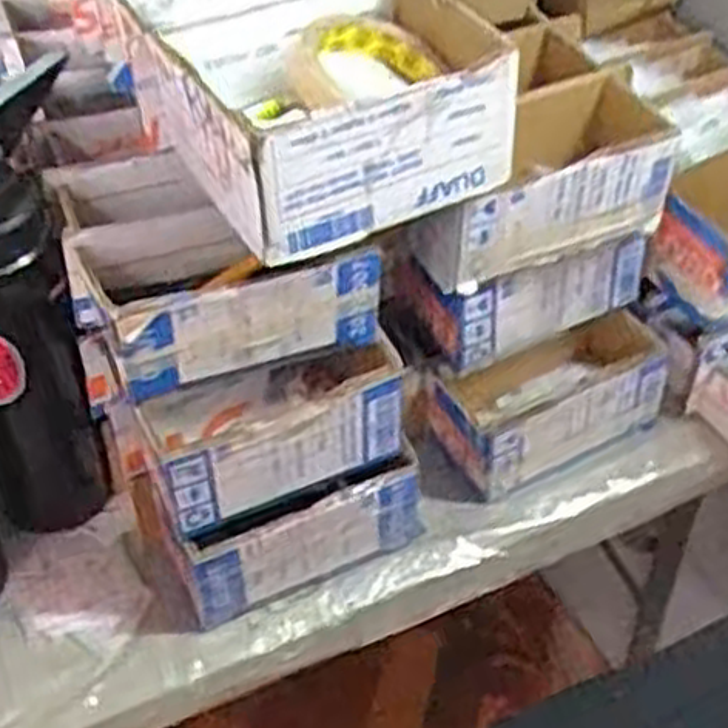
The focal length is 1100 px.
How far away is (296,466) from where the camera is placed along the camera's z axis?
64.7 cm

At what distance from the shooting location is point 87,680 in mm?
674

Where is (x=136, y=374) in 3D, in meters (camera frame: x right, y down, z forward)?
(-0.123, 0.006, 0.593)

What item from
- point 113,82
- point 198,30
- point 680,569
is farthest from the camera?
point 680,569

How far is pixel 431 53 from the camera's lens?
2.055 ft

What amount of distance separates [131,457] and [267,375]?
96 millimetres

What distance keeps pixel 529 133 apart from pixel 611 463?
24.9 cm

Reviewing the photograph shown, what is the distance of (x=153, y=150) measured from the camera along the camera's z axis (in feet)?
2.095

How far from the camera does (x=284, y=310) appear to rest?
0.602 meters

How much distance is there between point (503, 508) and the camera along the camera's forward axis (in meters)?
0.760

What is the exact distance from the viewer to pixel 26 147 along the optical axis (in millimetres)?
700

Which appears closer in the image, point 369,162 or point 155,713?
point 369,162

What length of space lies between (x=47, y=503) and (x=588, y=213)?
42.6cm

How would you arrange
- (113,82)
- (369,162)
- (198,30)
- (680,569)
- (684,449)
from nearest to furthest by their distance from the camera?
(369,162)
(198,30)
(113,82)
(684,449)
(680,569)

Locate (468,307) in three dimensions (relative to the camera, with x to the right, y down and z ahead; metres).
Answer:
(0.066, -0.036, 0.702)

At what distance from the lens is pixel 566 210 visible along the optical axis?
673mm

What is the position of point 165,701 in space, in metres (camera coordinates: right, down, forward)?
(-0.123, 0.209, 0.679)

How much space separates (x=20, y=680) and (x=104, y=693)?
5.3cm

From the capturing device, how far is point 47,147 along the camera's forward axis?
0.701 m

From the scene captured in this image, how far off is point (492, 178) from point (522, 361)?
24.6cm

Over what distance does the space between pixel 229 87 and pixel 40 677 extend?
378 mm

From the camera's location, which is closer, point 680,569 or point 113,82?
point 113,82

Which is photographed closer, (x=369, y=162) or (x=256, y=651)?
(x=369, y=162)
